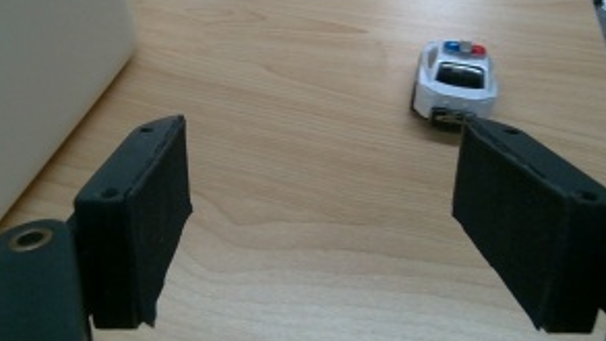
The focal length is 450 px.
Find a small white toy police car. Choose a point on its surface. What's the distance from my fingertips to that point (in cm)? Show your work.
Where the fingertips would meet: pixel (318, 147), depth ~ 11.2 cm
Small white toy police car: pixel (456, 83), depth ~ 23.1 cm
Ahead = object depth - fingertip depth = 23.1 - 11.2 = 11.9 cm
Right of the fingertips ~ 8.0 cm
Down from the fingertips ~ -2.6 cm
Total distance = sqrt(ahead**2 + right**2 + down**2) = sqrt(11.9**2 + 8.0**2 + (-2.6)**2) = 14.6 cm
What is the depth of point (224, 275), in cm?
19.4
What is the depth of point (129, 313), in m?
0.072
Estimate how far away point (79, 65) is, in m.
0.238
